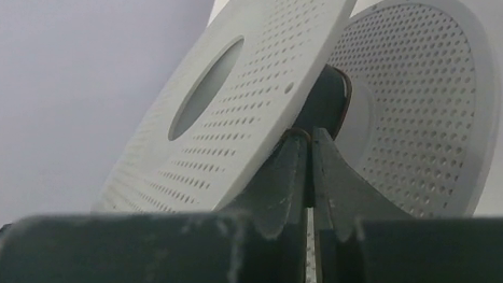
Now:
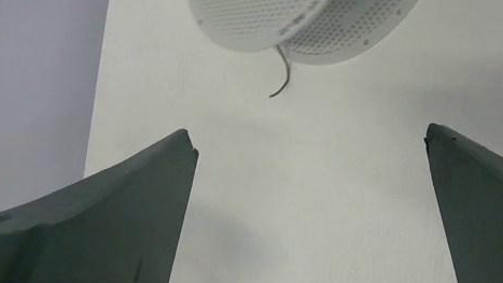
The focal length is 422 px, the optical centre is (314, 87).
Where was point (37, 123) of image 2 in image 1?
[156, 12]
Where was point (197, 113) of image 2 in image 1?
hidden
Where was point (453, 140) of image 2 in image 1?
on the gripper
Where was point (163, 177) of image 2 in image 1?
on the gripper
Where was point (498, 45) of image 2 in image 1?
out of view
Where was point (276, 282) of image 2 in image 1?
hidden
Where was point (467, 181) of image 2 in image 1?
on the gripper
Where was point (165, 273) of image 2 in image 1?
on the gripper
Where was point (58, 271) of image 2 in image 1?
on the gripper
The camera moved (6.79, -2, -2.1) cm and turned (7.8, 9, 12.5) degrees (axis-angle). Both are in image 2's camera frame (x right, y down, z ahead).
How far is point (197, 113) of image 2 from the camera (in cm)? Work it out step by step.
Same point in image 1: hidden, so can't triangulate
Estimated depth ≈ 41.8 cm
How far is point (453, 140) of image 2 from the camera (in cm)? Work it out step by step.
Same point in image 1: it moves with the camera, so can't triangulate
Estimated depth ≈ 12.4 cm
